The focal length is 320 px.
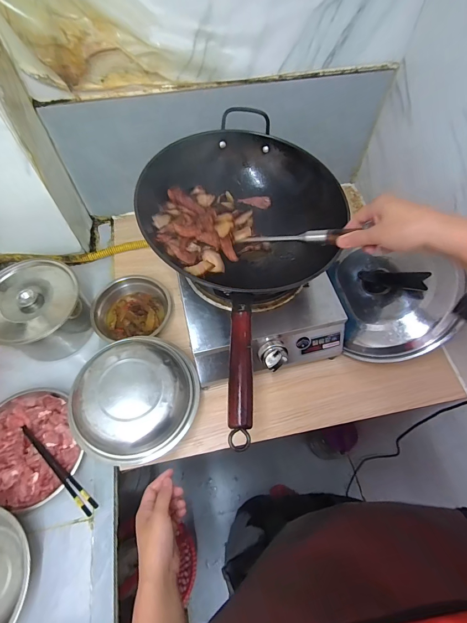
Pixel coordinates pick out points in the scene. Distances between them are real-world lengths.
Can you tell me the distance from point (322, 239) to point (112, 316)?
0.50 meters

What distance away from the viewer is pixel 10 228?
72.4 cm

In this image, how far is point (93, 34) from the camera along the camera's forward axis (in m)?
0.56

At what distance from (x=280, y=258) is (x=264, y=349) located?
0.18m

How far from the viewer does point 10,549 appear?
1.800ft

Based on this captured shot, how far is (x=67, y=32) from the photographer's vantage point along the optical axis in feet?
1.77

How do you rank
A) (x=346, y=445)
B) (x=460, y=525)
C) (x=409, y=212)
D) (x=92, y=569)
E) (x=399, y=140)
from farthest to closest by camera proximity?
(x=346, y=445), (x=399, y=140), (x=92, y=569), (x=409, y=212), (x=460, y=525)

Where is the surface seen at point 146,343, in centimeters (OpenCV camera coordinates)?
(-17.0, 6.2, 62.0)

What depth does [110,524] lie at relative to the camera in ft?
1.79

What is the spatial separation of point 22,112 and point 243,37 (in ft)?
1.46

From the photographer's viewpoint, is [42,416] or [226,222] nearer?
[226,222]

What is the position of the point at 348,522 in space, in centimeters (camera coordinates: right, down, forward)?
(10.1, 18.6, 27.8)

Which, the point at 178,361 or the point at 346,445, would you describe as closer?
the point at 178,361

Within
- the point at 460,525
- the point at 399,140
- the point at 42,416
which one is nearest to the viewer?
the point at 460,525

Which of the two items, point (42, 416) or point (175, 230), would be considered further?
point (42, 416)

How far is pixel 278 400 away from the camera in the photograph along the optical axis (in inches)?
26.06

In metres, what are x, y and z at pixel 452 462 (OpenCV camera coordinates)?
(0.536, 0.370, 0.773)

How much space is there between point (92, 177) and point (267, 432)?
0.74 meters

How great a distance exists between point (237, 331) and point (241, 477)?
117.5cm

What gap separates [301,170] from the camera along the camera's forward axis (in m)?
0.57

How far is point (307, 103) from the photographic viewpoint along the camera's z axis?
74.9 cm

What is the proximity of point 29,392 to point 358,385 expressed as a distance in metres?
0.68

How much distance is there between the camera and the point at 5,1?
1.598 ft
